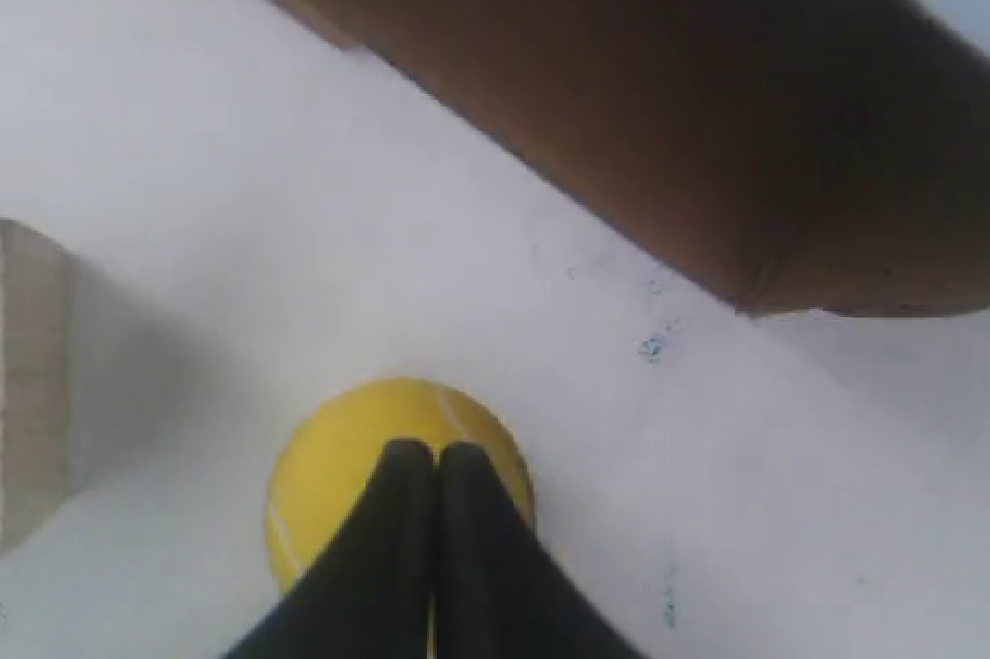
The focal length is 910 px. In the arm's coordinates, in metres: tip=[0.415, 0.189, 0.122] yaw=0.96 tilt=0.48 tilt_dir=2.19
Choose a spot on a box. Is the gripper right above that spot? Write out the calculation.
Box: at (704, 69)
Spot straight below the gripper: (348, 436)
Error right in the image ≈ 0.093 m
Error up in the image ≈ 0.101 m
Image right, in the arm's axes = (cos(yaw), sin(yaw)) = (cos(0.96), sin(0.96)) = (0.574, 0.819)
Image up, in the arm's axes = (-sin(yaw), cos(yaw)) = (-0.819, 0.574)
Move = error right × image right + error up × image up = 0.093 × (0.574, 0.819) + 0.101 × (-0.819, 0.574) = (-0.029, 0.134) m
Goal = tip + move = (0.415, 0.189) + (-0.029, 0.134) = (0.386, 0.323) m
Distance to move = √((-0.029)² + 0.134²) = 0.137 m
Lined up (within 0.02 m)? 0.137 ≥ 0.02, so no
